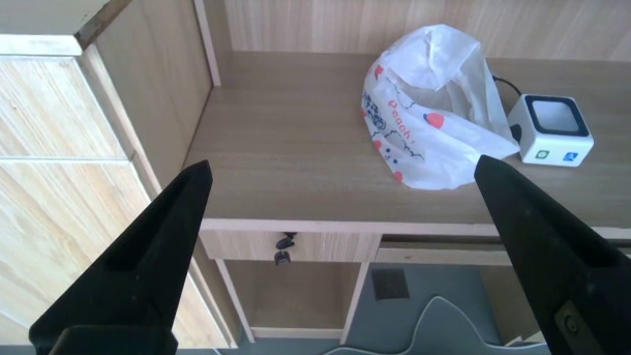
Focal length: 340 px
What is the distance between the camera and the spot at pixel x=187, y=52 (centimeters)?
Approx. 56.0 centimeters.

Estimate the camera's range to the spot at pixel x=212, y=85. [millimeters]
Approx. 691 millimeters.

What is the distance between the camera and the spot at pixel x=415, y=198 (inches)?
Approx. 20.7 inches.

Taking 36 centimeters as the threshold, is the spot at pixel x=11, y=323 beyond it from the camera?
Yep.

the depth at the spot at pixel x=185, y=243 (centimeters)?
Approx. 10.9 centimeters.

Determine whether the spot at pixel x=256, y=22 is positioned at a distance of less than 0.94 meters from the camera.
Yep.

